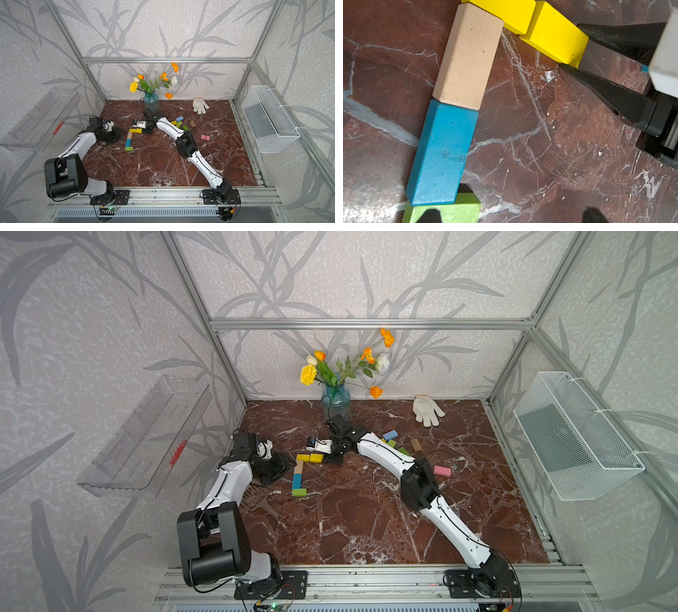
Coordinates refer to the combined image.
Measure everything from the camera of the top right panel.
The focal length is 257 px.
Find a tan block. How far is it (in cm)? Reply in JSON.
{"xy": [468, 56], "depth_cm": 16.0}
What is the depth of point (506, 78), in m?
0.199
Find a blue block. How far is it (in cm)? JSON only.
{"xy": [442, 154], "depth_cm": 15.9}
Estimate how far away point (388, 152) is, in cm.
15.4
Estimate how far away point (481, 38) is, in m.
0.164
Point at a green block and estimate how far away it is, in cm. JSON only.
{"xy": [454, 215], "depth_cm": 17.3}
